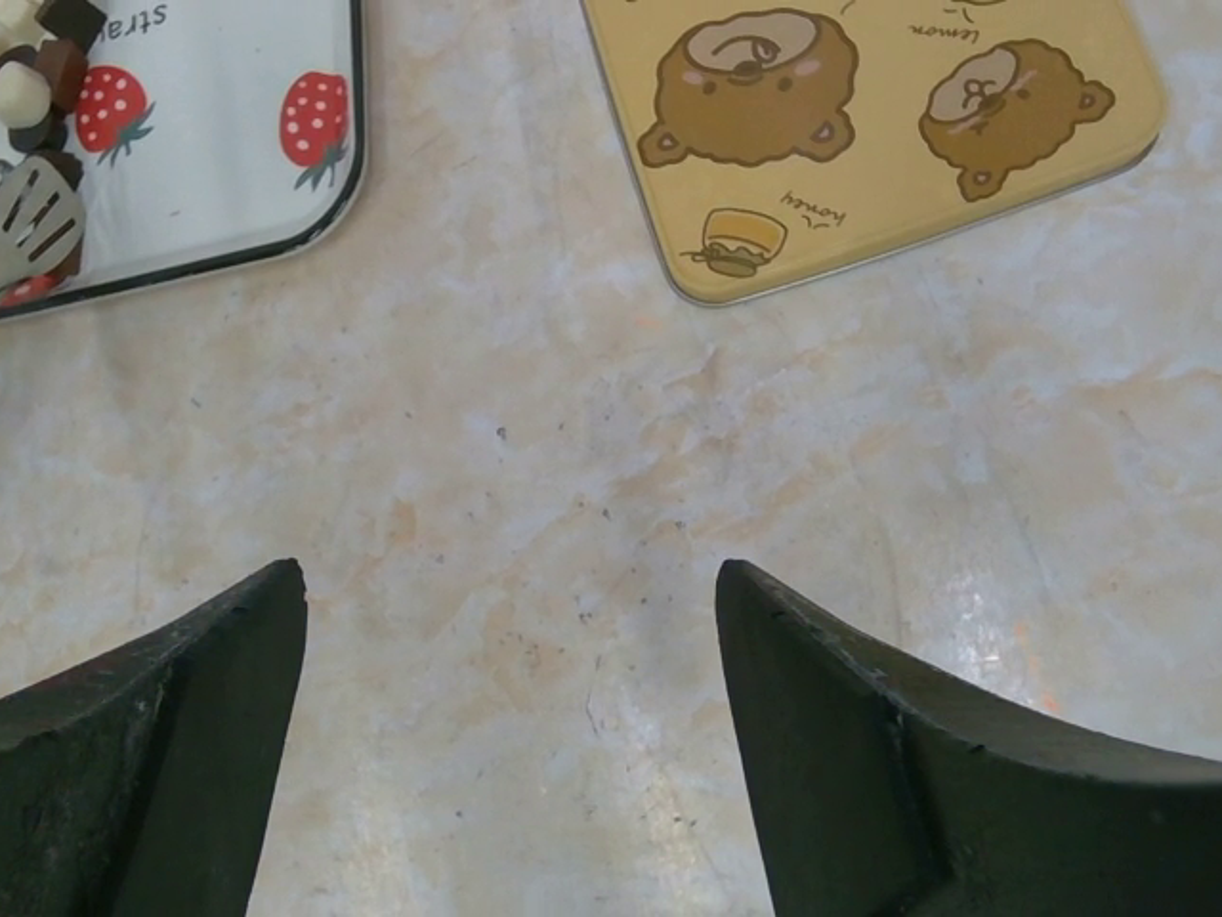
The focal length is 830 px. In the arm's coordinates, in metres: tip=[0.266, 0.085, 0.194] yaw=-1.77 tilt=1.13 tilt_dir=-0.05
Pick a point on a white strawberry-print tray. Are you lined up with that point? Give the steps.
White strawberry-print tray: at (222, 190)
Going straight down, the gripper lands at: (666, 623)
Error right in the picture ≈ -0.210 m
Error up in the picture ≈ 0.214 m
Picture right, in the arm's axes = (cos(yaw), sin(yaw)) = (cos(-1.77), sin(-1.77)) = (-0.198, -0.980)
Picture up, in the arm's axes = (-sin(yaw), cos(yaw)) = (0.980, -0.198)
Move = error right * picture right + error up * picture up = -0.210 * (-0.198, -0.980) + 0.214 * (0.980, -0.198) = (0.251, 0.163) m
Target = tip + move = (0.266, 0.085) + (0.251, 0.163) = (0.517, 0.248) m
Distance to move = sqrt(0.251^2 + 0.163^2) = 0.299 m
Lined up (within 0.02 m)? 0.299 >= 0.02, so no
